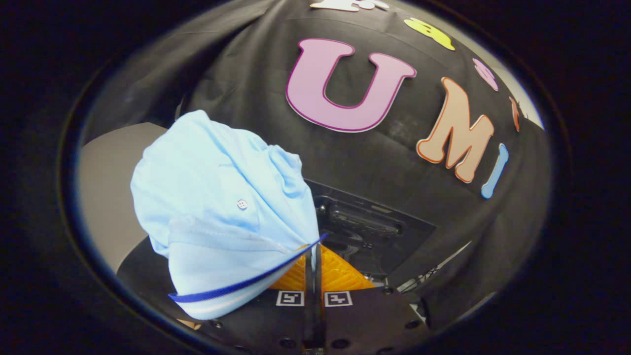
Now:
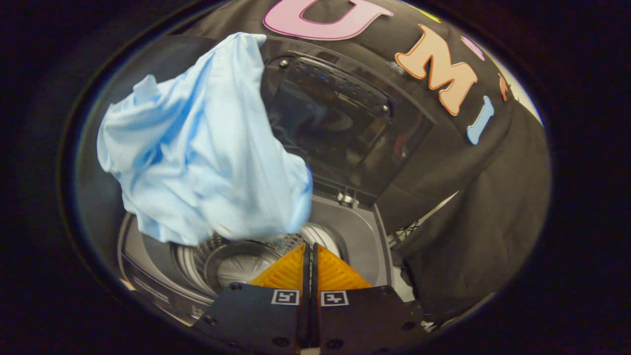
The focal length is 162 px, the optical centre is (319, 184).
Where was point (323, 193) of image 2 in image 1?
hidden
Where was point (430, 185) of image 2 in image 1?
[445, 245]
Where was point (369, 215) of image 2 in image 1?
hidden
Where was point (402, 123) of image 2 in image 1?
[413, 233]
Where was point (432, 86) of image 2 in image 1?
[449, 164]
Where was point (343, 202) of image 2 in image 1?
hidden
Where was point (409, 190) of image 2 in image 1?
[426, 252]
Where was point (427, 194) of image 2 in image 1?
[443, 252]
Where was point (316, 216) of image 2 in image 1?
hidden
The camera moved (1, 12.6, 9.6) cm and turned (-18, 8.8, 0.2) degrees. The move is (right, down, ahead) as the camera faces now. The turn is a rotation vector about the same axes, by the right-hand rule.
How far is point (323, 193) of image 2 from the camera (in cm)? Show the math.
Match in image 1: hidden, so can't triangulate
Depth by eye: about 27.4 cm
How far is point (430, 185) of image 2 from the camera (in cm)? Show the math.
Match in image 1: (445, 245)
Lens distortion: too large to triangulate
Depth by eye: about 58.3 cm
